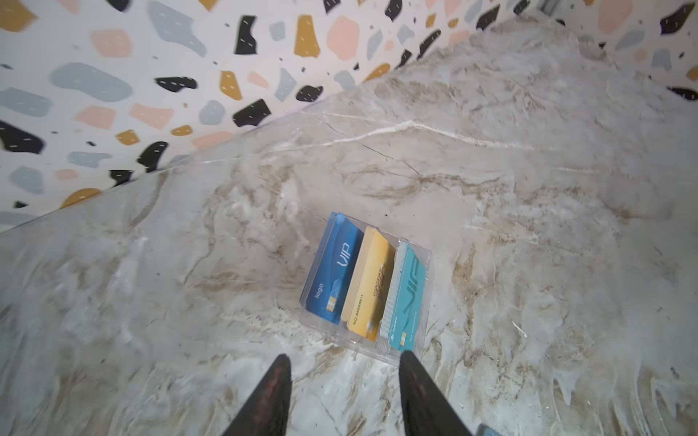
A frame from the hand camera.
Give me a length estimate for the dark blue plastic VIP card located at (x=343, y=235).
(A) 4.1 centimetres (B) 8.5 centimetres
B
Where along the depth axis is the yellow card located at (x=372, y=276), counting from the camera?
(A) 22.5 centimetres (B) 35.0 centimetres
A
